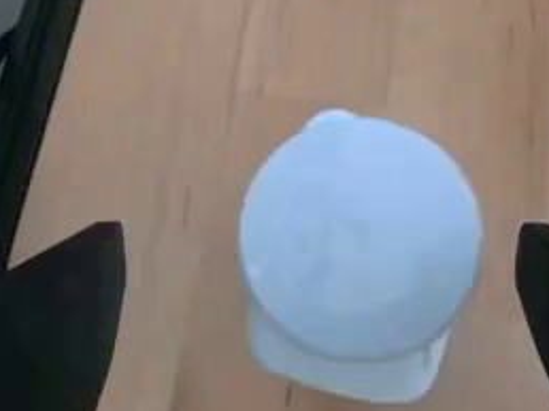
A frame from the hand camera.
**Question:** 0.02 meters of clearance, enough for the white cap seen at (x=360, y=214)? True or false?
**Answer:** False.

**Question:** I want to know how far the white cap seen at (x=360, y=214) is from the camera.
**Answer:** About 111 millimeters.

